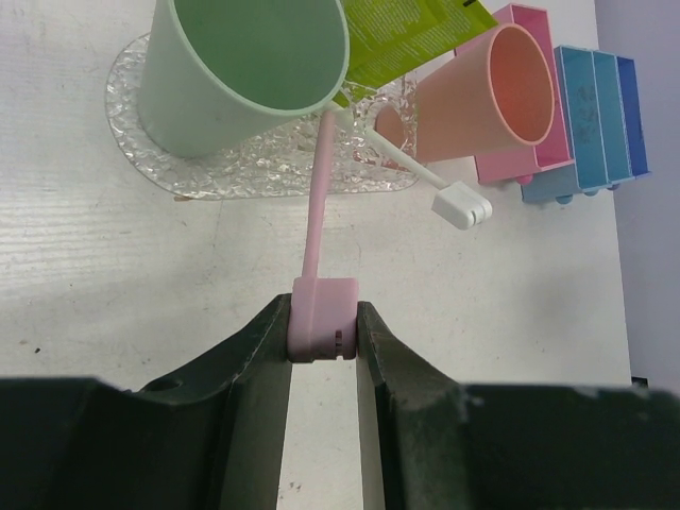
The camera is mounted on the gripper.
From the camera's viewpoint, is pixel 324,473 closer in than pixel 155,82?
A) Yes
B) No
B
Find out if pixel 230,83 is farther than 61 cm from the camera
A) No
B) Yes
A
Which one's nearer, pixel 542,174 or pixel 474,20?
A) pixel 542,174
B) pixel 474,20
B
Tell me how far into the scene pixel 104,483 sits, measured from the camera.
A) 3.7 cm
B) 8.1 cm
A
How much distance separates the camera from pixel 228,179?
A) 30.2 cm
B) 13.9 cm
A
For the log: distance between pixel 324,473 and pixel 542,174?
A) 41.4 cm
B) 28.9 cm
A
